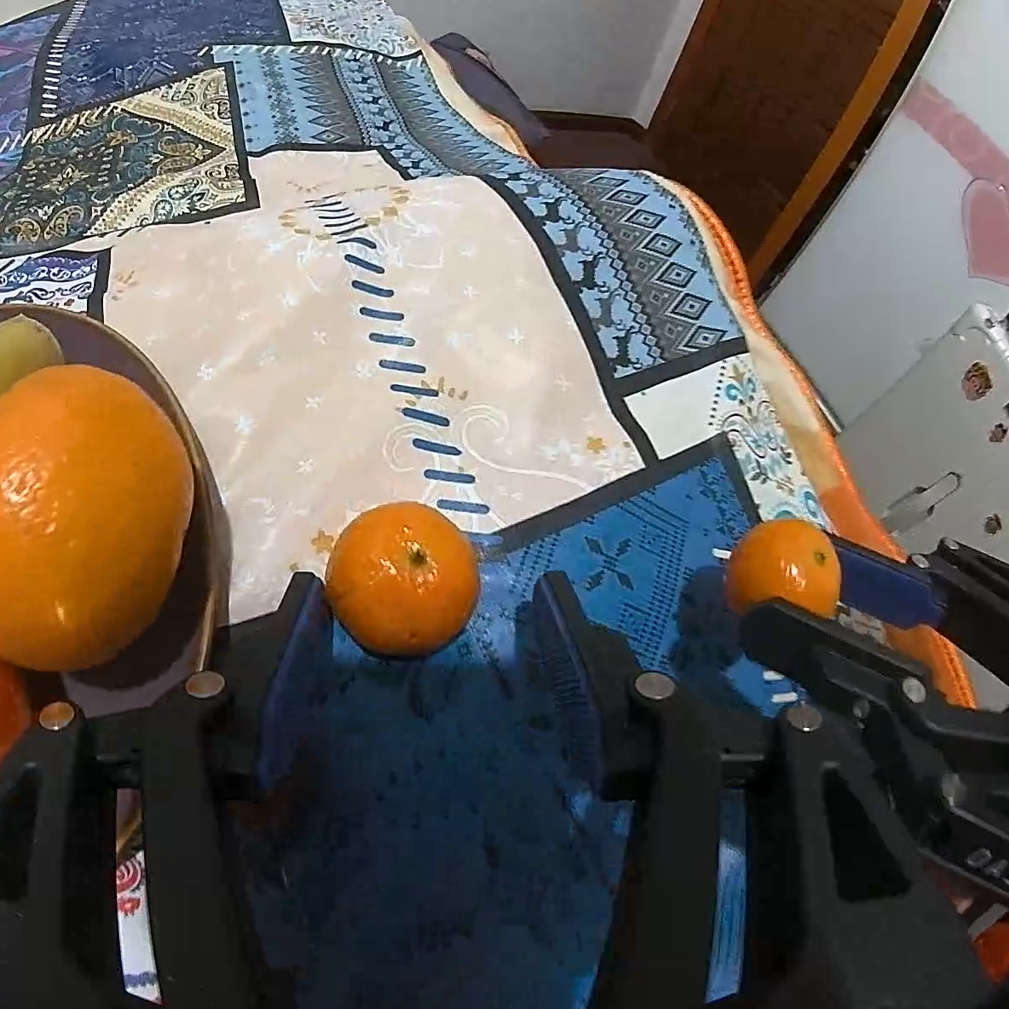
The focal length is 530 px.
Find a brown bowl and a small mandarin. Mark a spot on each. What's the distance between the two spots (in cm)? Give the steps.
Brown bowl: at (159, 380), depth ≈ 13.9 cm
Small mandarin: at (404, 580), depth ≈ 11.2 cm
Offset in the image plane ≈ 8.9 cm
Depth offset = 13.9 − 11.2 = 2.7 cm
Straight-line distance = √(offset in the image plane² + depth offset²) = √(8.9² + 2.7²) = 9.3 cm
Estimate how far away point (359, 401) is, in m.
0.16
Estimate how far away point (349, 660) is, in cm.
12.8
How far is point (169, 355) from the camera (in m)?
0.16
